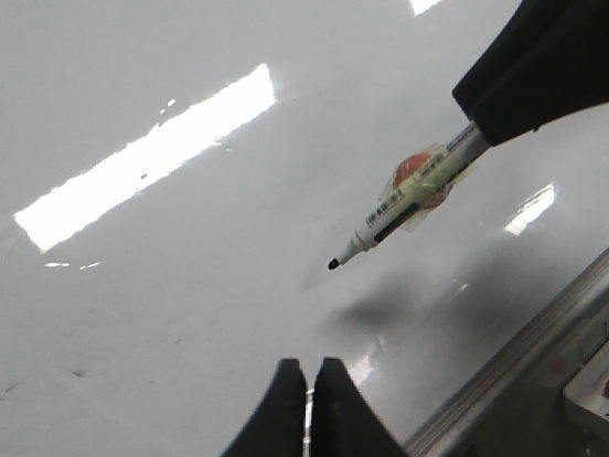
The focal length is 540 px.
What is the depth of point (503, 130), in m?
0.22
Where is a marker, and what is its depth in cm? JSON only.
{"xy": [423, 188], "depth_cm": 24.5}
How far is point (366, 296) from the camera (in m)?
0.32
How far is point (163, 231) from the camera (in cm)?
30.3
